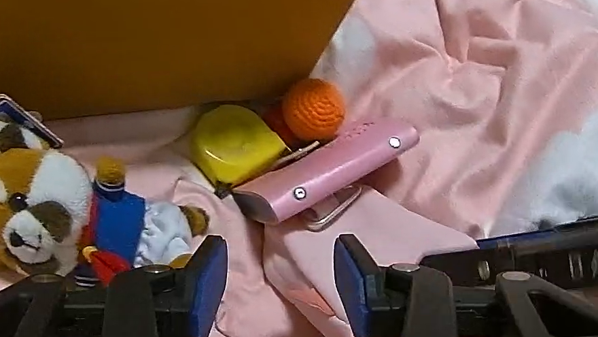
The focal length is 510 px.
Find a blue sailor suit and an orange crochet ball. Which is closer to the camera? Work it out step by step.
Blue sailor suit: at (120, 222), depth ≈ 22.4 cm
Orange crochet ball: at (313, 107), depth ≈ 33.2 cm
Depths: 22.4 < 33.2
Closer: blue sailor suit
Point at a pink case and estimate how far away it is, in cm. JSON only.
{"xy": [333, 172], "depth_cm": 28.6}
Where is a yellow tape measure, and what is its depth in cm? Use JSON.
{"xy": [234, 144], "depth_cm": 32.6}
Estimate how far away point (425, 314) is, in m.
0.085
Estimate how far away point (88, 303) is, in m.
0.092
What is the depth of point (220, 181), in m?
0.318
